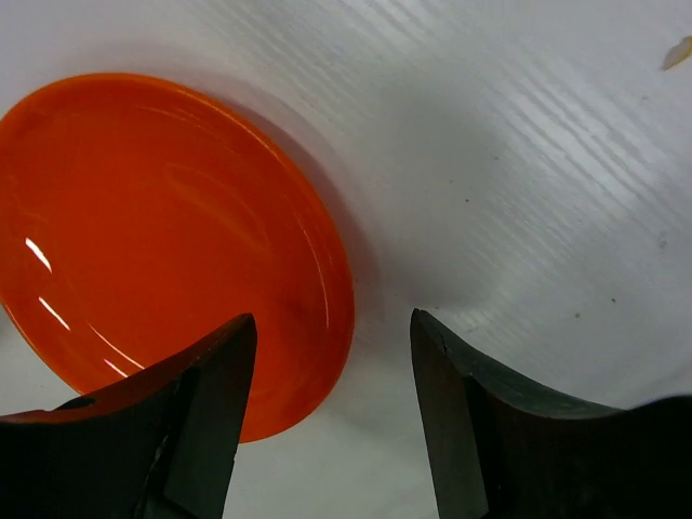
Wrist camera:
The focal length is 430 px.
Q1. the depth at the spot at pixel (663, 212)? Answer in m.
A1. 0.126

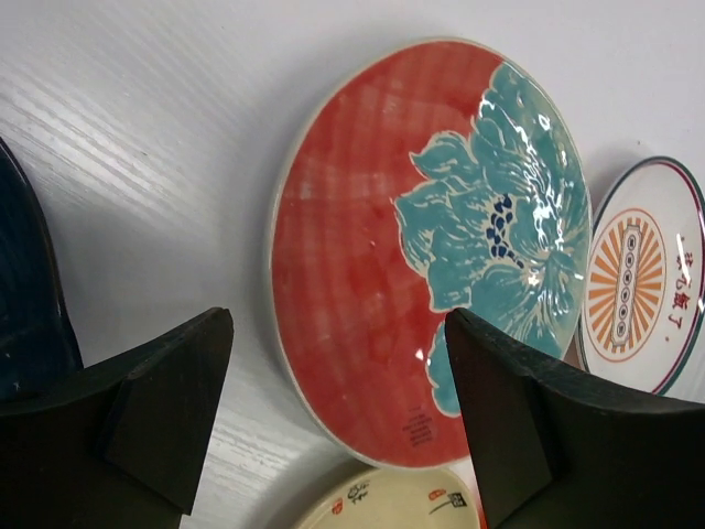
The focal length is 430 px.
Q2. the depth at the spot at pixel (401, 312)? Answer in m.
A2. 0.220

